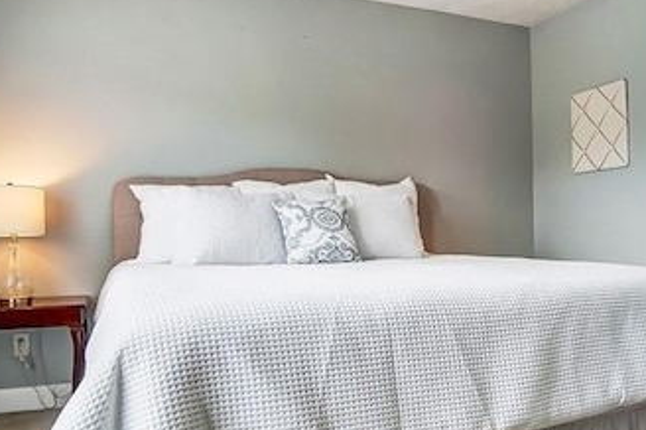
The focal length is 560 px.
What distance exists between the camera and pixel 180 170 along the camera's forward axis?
10.7ft

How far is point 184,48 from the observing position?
331 cm

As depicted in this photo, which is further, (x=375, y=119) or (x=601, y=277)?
(x=375, y=119)

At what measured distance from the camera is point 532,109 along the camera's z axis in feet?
13.6

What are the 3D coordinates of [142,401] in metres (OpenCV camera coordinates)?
(-0.34, 0.36, 1.08)

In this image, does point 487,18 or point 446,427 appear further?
point 487,18

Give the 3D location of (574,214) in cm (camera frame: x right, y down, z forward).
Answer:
(173, 0, 376)

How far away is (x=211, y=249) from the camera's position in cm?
264

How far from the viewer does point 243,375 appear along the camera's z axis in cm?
116

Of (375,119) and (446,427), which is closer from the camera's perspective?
(446,427)

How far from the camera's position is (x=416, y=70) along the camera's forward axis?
12.6 ft

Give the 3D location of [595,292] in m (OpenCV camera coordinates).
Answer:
(0.78, 0.22, 1.54)

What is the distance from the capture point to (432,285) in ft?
4.95

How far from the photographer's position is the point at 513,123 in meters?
4.09

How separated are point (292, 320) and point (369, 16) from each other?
116 inches

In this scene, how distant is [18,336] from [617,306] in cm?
279

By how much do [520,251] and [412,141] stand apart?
117 centimetres

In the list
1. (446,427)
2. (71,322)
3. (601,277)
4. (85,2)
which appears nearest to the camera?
(446,427)

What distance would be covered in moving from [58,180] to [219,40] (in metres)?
1.20

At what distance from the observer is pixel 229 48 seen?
340 cm

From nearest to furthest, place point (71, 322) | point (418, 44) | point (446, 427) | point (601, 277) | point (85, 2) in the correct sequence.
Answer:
point (446, 427), point (601, 277), point (71, 322), point (85, 2), point (418, 44)

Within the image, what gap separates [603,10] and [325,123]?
190 centimetres

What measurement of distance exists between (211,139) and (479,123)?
6.21 feet
